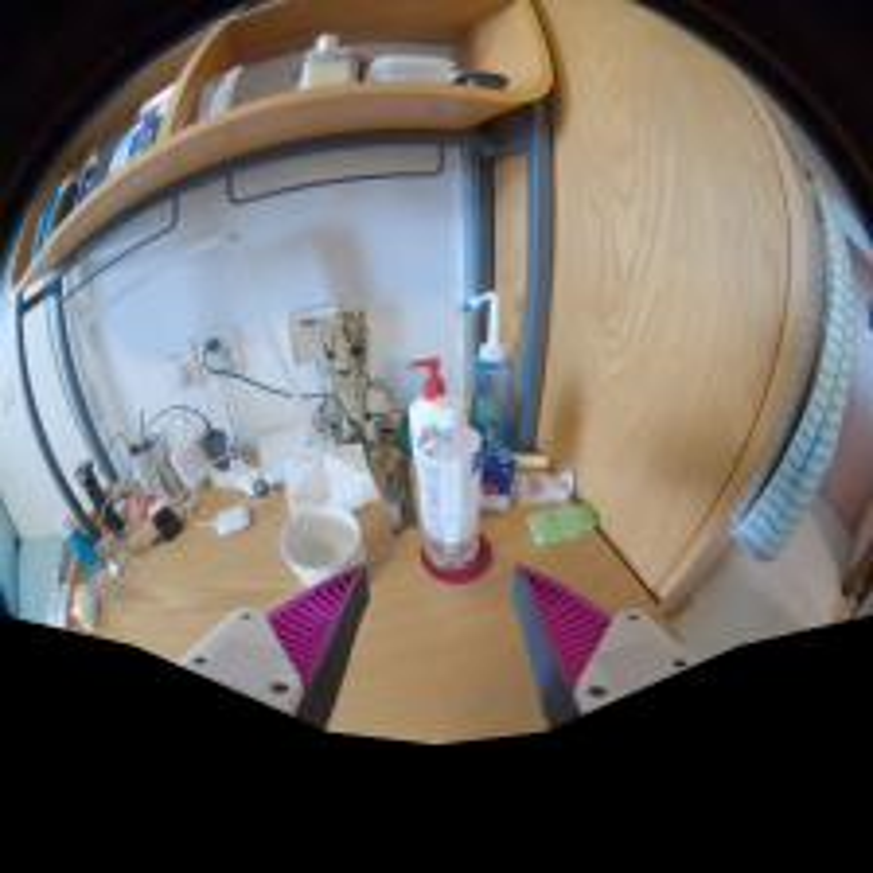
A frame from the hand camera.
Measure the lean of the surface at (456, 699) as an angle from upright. approximately 90°
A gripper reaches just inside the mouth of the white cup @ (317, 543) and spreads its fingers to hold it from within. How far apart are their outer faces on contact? approximately 8.3cm
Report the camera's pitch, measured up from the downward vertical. approximately 54°
